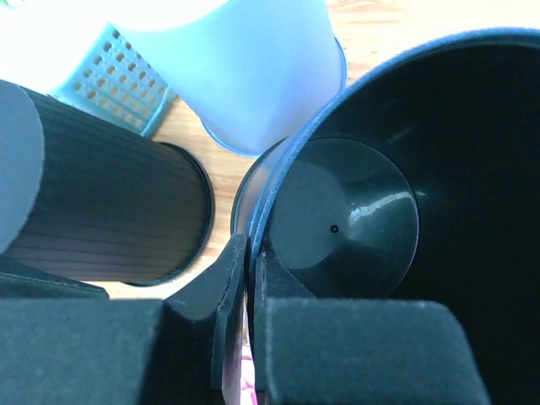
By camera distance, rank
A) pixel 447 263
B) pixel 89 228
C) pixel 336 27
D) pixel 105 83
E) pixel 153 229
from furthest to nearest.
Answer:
pixel 336 27
pixel 105 83
pixel 153 229
pixel 89 228
pixel 447 263

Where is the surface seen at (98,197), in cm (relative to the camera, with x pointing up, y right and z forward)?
(0.3, -16.7, 32.1)

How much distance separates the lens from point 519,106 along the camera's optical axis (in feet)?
0.520

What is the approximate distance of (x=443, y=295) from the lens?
0.721 feet

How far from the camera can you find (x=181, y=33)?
25.6 centimetres

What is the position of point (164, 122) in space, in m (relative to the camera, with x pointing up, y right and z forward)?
(0.135, -0.178, 0.569)

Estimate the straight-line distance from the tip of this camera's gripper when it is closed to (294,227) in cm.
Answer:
9.5

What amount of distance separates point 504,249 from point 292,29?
250 millimetres

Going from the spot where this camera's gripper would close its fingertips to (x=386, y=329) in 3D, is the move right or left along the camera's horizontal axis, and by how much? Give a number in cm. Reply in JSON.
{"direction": "right", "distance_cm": 1.8}

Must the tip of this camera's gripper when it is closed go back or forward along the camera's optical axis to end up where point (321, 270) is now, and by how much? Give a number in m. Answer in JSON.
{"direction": "forward", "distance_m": 0.101}

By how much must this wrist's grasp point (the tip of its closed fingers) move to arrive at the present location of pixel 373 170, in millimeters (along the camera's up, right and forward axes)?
(41, 85, 94)

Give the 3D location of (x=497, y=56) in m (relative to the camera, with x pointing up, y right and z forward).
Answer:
(0.059, 0.094, 0.133)

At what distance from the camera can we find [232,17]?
0.836ft

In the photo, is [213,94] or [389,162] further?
[213,94]

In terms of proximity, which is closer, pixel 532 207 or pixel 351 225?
pixel 532 207

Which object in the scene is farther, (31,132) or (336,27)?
(336,27)

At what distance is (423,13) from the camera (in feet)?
1.553

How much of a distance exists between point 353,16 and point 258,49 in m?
0.294

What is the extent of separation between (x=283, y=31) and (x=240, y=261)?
0.259m

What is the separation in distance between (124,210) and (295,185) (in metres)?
0.214

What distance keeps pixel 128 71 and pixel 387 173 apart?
40.4cm

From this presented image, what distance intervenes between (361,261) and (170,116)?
442 millimetres

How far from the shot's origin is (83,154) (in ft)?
1.008

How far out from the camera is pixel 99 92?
0.457 metres

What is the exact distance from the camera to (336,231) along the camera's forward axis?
25.3cm

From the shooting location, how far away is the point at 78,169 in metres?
0.299

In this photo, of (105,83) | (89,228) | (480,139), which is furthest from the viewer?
(105,83)
